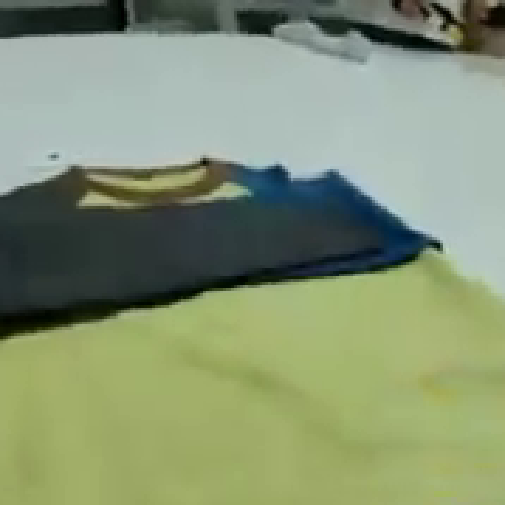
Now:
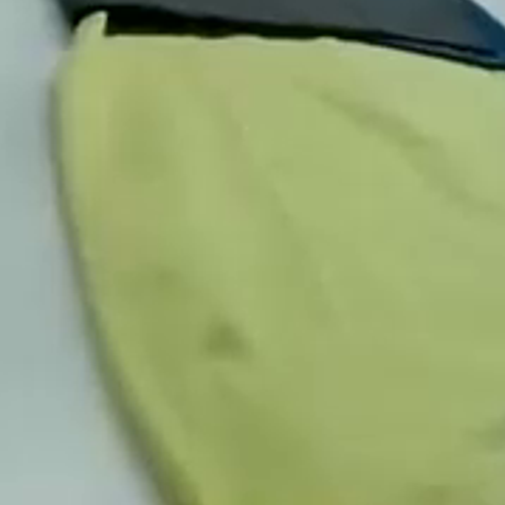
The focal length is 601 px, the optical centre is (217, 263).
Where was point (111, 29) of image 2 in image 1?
[1, 335]
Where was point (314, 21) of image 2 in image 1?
[195, 277]
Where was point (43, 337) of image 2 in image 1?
out of view
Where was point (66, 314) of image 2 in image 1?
out of view
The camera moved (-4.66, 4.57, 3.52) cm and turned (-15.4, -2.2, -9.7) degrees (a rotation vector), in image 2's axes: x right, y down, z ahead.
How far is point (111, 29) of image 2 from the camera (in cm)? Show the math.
In image 1: (1, 335)
Lens distortion: too large to triangulate
Depth by eye ≈ 25.1 cm
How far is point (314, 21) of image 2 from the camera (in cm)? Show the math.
In image 1: (195, 277)
Lens distortion: too large to triangulate
Depth by eye ≈ 30.6 cm
